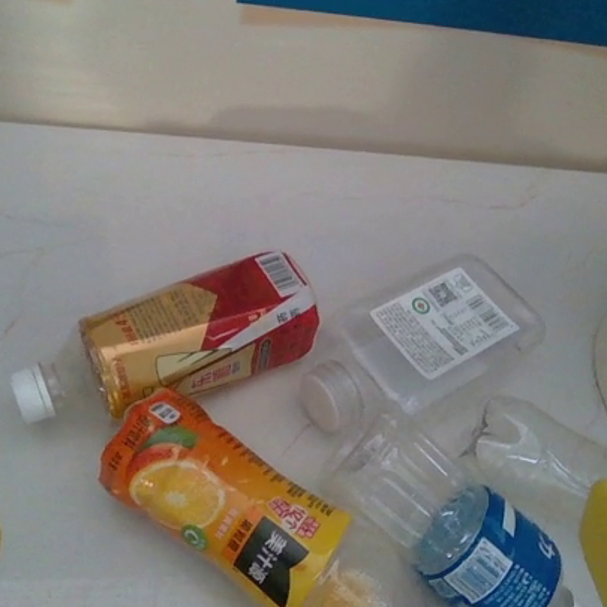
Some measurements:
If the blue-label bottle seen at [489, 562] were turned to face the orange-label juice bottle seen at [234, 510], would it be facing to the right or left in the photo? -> left
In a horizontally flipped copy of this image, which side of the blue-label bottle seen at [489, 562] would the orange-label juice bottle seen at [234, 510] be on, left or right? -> right
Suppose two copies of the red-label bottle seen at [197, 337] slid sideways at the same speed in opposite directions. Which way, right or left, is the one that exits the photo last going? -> right
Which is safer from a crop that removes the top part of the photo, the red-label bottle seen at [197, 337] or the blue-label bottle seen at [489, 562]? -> the blue-label bottle
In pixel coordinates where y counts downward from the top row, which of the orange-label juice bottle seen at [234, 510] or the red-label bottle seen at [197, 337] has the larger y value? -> the orange-label juice bottle
